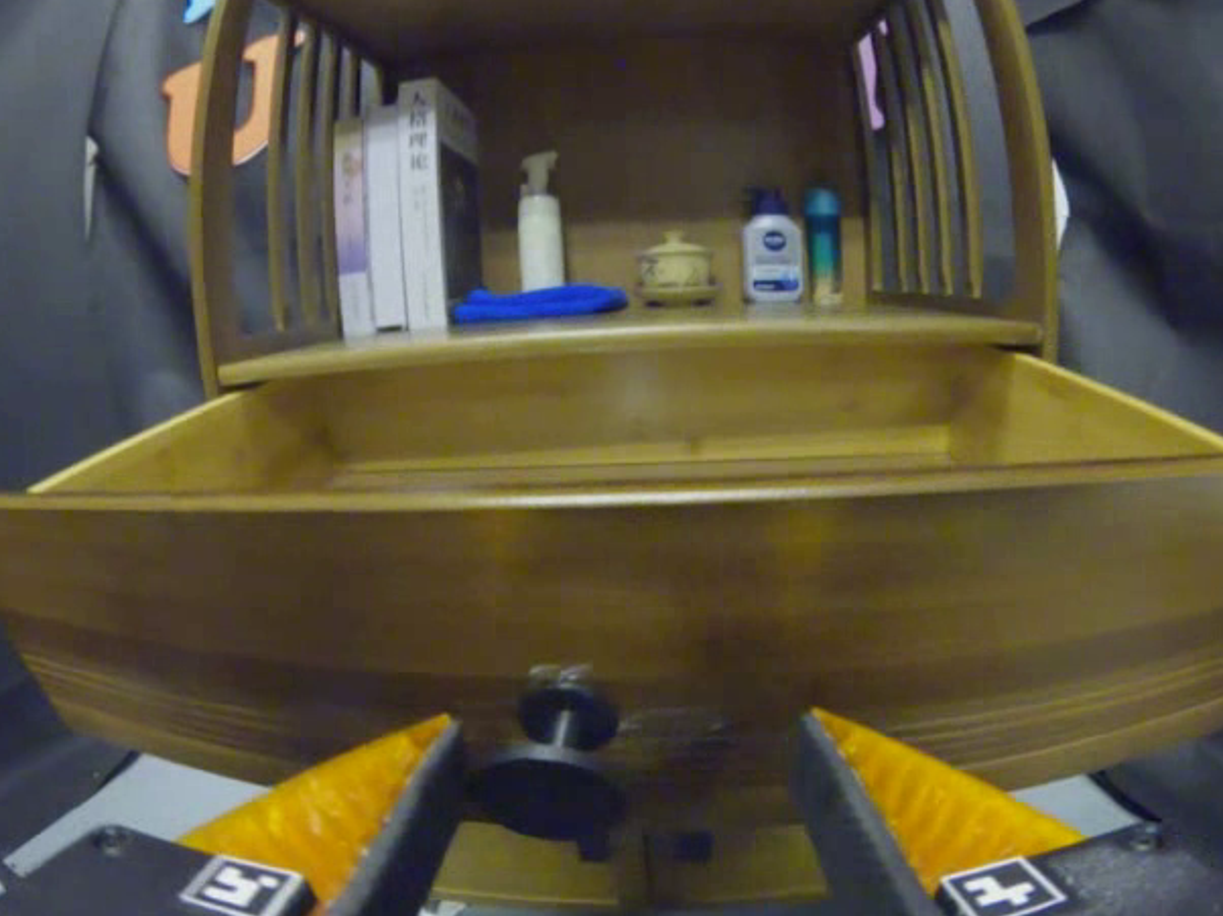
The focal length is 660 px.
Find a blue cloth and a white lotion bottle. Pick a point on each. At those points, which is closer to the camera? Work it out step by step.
Blue cloth: pixel (557, 301), depth ≈ 55.0 cm
White lotion bottle: pixel (539, 210), depth ≈ 61.3 cm
Comparison: 55.0 < 61.3
Answer: blue cloth
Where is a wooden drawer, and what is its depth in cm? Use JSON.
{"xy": [900, 535], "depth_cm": 14.6}
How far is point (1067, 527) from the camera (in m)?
0.14
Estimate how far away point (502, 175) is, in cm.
64.1
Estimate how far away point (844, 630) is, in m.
0.15
